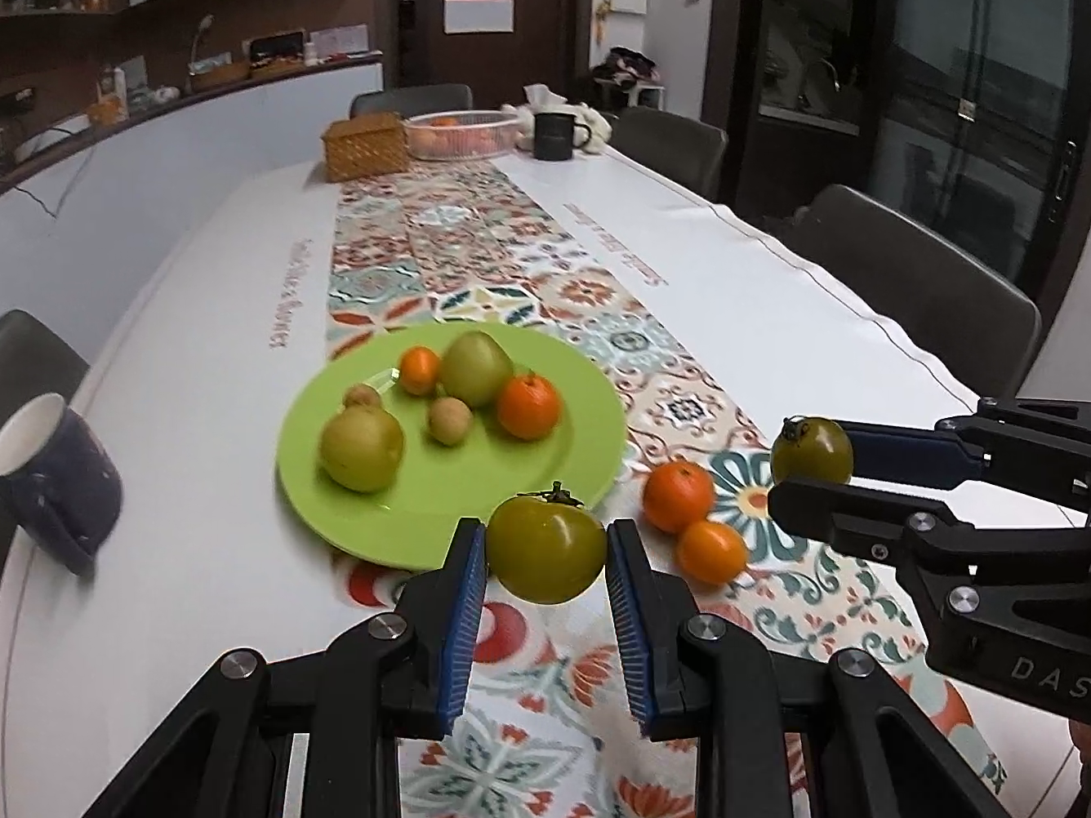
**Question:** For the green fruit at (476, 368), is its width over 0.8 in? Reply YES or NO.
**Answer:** YES

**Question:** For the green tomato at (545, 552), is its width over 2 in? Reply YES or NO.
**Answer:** NO

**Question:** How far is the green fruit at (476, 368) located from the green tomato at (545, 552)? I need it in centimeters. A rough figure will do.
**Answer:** 21 cm

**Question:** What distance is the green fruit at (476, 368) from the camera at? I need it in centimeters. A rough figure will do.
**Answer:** 31 cm

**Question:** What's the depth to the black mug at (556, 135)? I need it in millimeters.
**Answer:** 886 mm

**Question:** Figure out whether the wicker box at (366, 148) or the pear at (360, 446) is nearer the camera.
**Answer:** The pear

